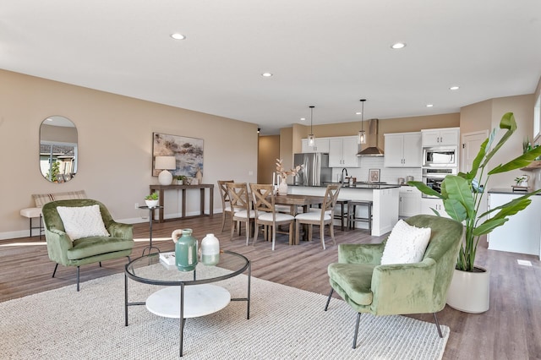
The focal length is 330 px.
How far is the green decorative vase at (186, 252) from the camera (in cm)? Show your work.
Edge pixels: (186, 228), (186, 271)
Physical size ≈ 29.9 cm
Apparent size = 271 - 228 = 43 px
Depth = focal length × physical size / apparent size = 330 × 29.9 / 43 = 229.5 cm
